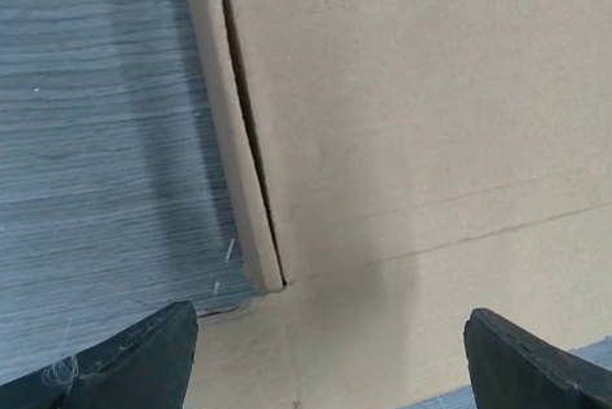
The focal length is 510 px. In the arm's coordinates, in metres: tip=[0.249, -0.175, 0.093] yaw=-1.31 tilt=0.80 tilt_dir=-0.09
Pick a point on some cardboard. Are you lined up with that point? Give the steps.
Cardboard: pixel (465, 123)
Spot straight below the gripper: (302, 294)
Error right in the picture ≈ 0.059 m
Error up in the picture ≈ 0.058 m
Picture right, in the arm's axes = (cos(yaw), sin(yaw)) = (cos(-1.31), sin(-1.31)) = (0.258, -0.966)
Picture up, in the arm's axes = (-sin(yaw), cos(yaw)) = (0.966, 0.258)
Move = error right × picture right + error up × picture up = 0.059 × (0.258, -0.966) + 0.058 × (0.966, 0.258) = (0.071, -0.042) m
New position = tip + move = (0.249, -0.175) + (0.071, -0.042) = (0.320, -0.217) m
Distance to move = √(0.071² + (-0.042)²) = 0.082 m
Lined up (within 0.02 m)? 0.082 ≥ 0.02, so no
